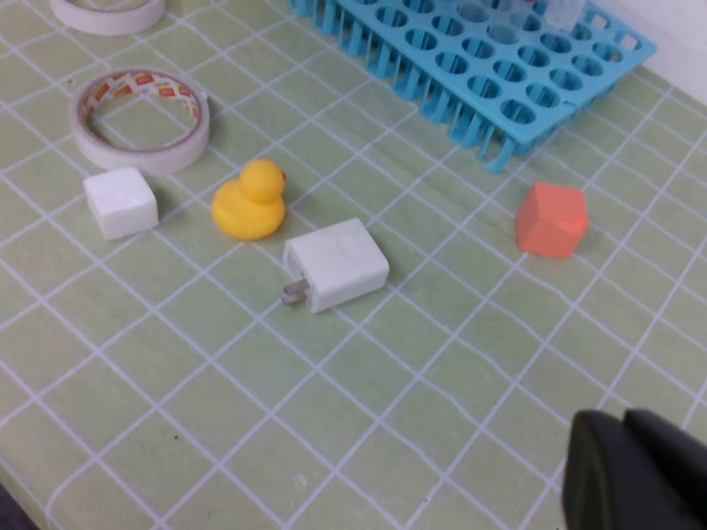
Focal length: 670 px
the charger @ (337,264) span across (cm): 5.7
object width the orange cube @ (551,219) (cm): 5.0
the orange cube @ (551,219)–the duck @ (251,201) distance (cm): 20.5
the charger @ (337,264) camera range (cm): 41.5
